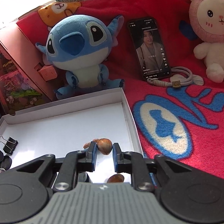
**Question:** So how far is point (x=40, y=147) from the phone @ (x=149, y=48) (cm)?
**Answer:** 32.9 cm

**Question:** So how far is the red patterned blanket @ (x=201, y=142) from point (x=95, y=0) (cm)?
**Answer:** 41.2 cm

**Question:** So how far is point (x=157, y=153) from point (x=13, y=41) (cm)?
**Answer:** 38.2 cm

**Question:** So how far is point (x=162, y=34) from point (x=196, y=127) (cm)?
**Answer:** 25.7 cm

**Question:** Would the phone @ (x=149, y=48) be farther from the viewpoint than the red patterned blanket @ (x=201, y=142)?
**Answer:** Yes

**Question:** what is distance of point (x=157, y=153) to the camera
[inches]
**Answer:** 7.4 in

